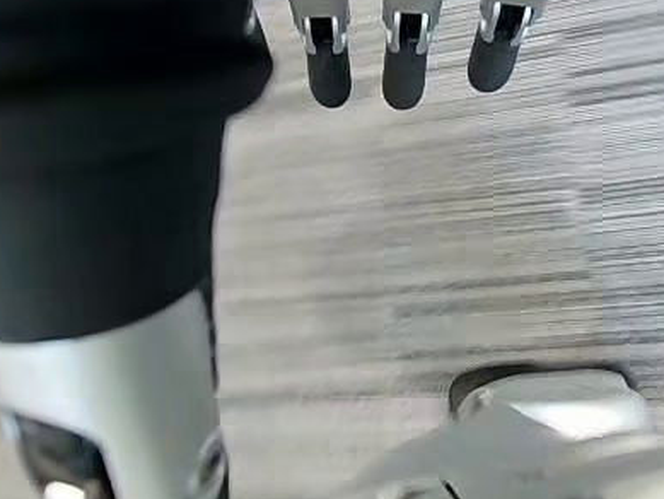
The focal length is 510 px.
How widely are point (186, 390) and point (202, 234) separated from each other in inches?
0.97

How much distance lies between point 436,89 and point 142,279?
1.919 feet

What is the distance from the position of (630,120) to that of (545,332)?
0.243 metres

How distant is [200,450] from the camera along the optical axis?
88mm

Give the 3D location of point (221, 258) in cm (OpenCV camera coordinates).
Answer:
(-13.6, 1.1, 65.1)

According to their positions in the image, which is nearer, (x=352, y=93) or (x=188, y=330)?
(x=188, y=330)

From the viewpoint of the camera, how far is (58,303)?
6.5cm

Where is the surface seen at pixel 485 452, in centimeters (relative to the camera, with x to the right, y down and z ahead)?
(5.2, 6.8, 17.2)

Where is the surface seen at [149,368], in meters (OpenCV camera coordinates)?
(-0.025, 0.016, 0.074)

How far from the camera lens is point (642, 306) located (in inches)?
19.43

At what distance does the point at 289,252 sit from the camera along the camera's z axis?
2.044 feet

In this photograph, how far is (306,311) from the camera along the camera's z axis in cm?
60.3

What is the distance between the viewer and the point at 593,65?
54.2 cm

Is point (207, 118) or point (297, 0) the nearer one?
point (207, 118)

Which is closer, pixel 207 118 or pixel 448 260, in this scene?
pixel 207 118

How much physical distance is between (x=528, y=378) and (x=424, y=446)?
0.354 metres

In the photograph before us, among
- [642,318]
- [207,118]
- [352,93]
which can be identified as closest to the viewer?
[207,118]

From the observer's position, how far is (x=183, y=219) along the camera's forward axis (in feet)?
0.225

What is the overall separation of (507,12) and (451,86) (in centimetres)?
48.8

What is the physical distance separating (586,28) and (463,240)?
0.912 ft

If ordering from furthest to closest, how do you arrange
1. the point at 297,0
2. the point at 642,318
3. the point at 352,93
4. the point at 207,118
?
the point at 352,93 → the point at 642,318 → the point at 297,0 → the point at 207,118

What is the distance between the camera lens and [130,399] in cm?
7.5

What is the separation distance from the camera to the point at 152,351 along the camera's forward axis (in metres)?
0.073
